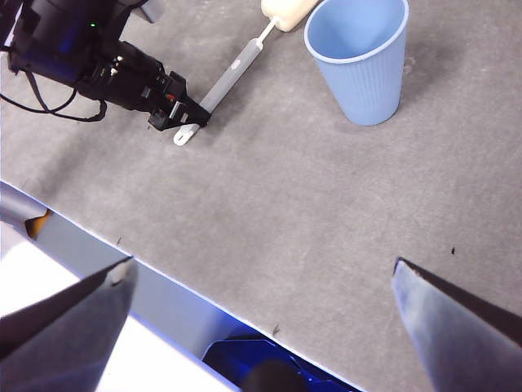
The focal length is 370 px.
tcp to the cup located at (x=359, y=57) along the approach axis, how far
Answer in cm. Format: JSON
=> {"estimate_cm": 18.1}
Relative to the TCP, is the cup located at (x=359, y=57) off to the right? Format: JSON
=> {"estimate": true}
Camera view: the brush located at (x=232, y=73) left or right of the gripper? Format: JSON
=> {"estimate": "left"}
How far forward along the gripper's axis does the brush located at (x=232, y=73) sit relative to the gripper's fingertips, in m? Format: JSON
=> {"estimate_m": 0.361}
